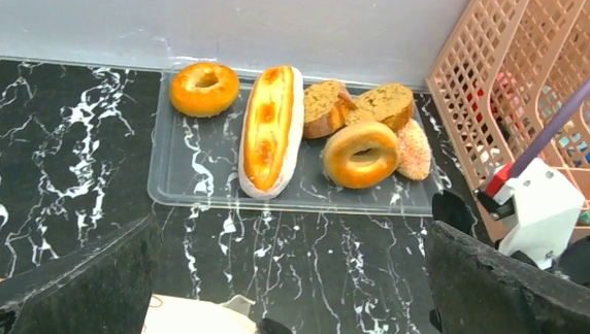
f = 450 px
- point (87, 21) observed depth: 23.4 inches
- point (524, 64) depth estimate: 26.3 inches
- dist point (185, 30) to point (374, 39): 11.1 inches
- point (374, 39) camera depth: 27.1 inches
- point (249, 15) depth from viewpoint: 24.6 inches
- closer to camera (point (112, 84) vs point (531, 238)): point (531, 238)
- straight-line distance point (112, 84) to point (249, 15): 8.2 inches
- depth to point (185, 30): 24.7 inches
